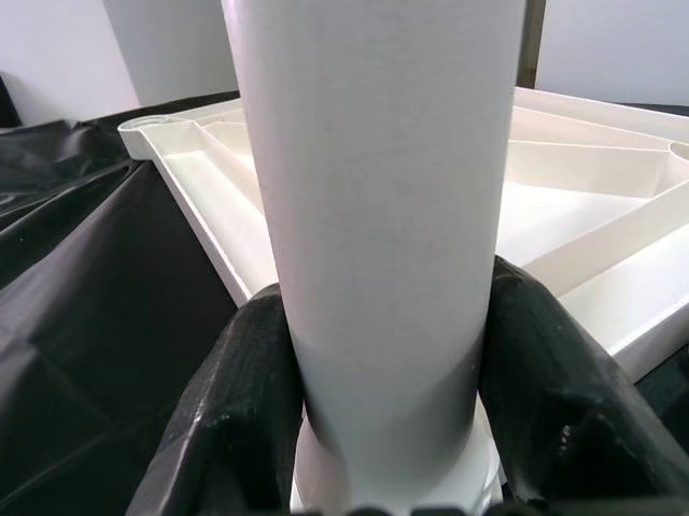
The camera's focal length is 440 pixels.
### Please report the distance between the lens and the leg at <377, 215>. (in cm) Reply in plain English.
Along the camera's viewing axis, the leg at <377, 215> is 5.7 cm out.

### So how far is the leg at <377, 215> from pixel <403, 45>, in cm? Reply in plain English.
The vector from the leg at <377, 215> to pixel <403, 45> has a length of 2.1 cm.

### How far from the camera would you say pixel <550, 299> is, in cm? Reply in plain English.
From the lens, pixel <550, 299> is about 7.2 cm away.

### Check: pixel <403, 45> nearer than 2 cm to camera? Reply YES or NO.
NO

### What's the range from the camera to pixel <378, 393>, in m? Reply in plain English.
The depth of pixel <378, 393> is 0.068 m.

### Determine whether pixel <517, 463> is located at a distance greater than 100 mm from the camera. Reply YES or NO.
NO

